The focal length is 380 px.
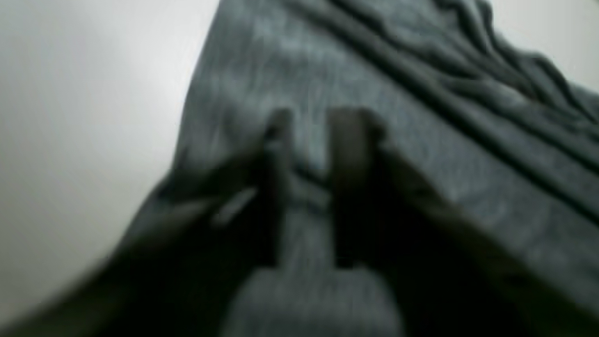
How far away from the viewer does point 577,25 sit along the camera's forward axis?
45.8cm

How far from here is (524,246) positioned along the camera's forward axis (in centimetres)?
30.6

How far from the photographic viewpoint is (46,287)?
0.520 feet

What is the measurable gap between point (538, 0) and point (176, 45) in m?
0.432

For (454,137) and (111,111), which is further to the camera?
(454,137)

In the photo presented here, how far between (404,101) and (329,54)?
7.1 cm

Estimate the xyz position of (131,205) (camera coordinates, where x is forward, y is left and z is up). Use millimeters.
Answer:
(181, 78, -17)

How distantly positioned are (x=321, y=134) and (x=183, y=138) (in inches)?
3.29

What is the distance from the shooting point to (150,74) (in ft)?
0.663

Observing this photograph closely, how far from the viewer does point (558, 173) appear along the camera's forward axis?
35.2cm

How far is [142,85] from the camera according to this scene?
19.9 centimetres

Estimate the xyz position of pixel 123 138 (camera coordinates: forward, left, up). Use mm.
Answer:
(187, 86, 15)

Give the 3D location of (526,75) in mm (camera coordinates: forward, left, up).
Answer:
(365, -227, 93)

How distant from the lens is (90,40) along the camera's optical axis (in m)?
0.193

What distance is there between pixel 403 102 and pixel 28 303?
9.92 inches

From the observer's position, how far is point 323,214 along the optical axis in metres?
0.215

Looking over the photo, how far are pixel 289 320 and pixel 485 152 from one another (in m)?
0.222

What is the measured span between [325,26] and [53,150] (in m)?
0.186

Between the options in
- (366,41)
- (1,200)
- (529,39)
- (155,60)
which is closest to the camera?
(1,200)

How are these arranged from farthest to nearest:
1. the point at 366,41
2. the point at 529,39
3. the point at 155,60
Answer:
the point at 529,39 > the point at 366,41 > the point at 155,60

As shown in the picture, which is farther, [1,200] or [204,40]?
[204,40]

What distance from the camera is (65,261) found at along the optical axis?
0.536 ft

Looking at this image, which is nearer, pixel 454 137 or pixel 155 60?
pixel 155 60
